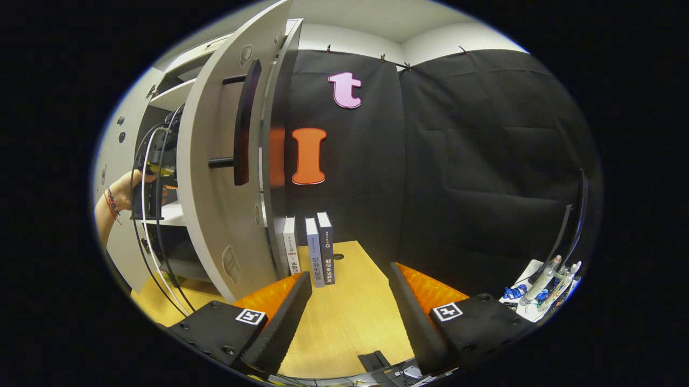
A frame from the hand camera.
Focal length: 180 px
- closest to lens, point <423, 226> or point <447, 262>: point <447, 262>
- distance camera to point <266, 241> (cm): 37
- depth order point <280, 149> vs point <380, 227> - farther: point <380, 227>
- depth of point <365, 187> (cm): 97
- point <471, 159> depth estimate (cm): 66
